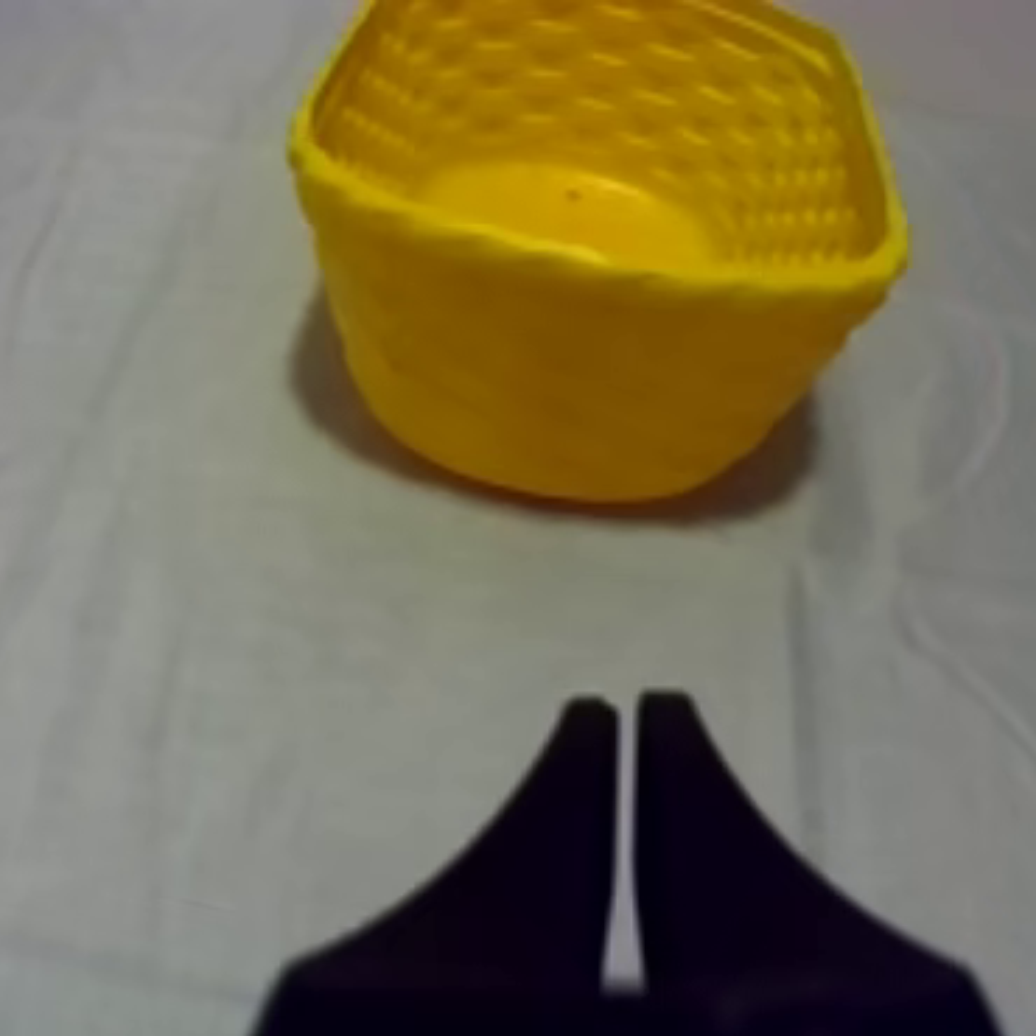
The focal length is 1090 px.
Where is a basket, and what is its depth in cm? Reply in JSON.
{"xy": [603, 200], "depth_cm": 45.3}
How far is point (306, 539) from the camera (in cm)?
30.6
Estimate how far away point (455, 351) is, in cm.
28.6
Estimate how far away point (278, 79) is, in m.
0.460
